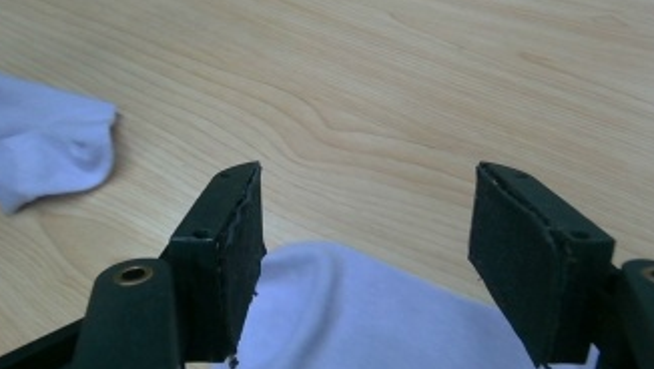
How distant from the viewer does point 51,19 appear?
0.332m

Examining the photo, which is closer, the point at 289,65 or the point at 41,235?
the point at 41,235

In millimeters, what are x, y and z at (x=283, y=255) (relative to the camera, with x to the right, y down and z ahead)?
(-19, 31, 192)

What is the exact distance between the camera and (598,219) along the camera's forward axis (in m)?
0.194

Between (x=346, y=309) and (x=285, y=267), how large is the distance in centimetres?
3.1

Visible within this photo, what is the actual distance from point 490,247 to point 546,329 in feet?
0.073

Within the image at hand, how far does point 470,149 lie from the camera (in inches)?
8.78

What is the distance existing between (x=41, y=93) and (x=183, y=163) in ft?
0.335

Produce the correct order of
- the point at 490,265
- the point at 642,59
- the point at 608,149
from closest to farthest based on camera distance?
1. the point at 490,265
2. the point at 608,149
3. the point at 642,59

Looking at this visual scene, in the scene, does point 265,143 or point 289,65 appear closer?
point 265,143

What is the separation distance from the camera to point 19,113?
24.6 centimetres

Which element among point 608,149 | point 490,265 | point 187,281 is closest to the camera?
point 187,281

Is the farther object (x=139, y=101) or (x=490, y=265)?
(x=139, y=101)

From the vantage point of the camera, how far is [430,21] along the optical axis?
287 mm

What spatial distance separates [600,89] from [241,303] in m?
0.242

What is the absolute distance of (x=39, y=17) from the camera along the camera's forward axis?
1.100ft

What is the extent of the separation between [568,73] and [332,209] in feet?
0.532

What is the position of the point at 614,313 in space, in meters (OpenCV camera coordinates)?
(0.044, 0.020, 0.067)

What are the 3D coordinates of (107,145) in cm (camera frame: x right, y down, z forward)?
(-11.6, -2.1, 23.0)

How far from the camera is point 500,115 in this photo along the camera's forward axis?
235 millimetres

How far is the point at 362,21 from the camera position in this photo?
294mm

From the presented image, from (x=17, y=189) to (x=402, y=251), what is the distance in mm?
198

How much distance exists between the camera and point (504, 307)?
88 millimetres
